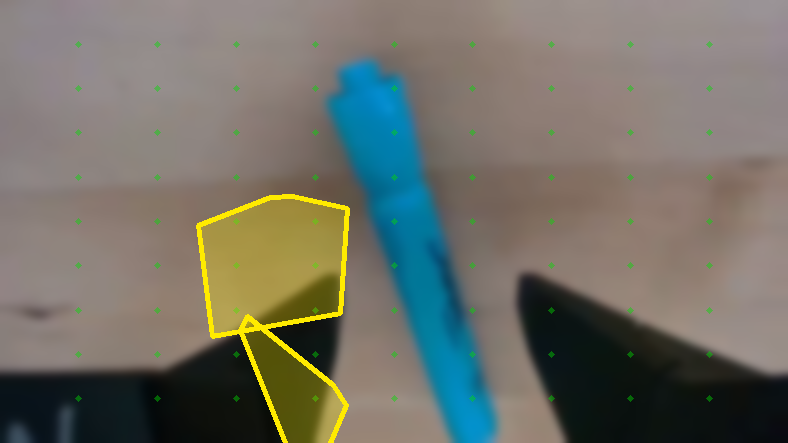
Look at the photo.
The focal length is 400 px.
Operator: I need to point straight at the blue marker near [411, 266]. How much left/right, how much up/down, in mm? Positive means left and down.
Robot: +6, -10
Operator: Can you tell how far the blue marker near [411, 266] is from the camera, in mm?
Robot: 103
